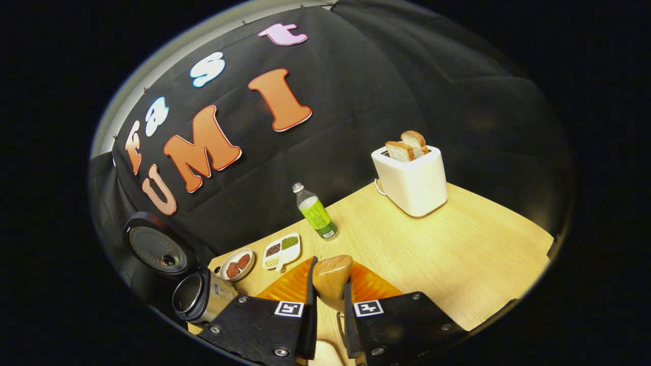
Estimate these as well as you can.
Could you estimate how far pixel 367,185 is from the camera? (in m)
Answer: 0.682 m
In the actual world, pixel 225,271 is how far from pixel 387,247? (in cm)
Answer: 65.5 cm
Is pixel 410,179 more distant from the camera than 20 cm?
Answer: yep
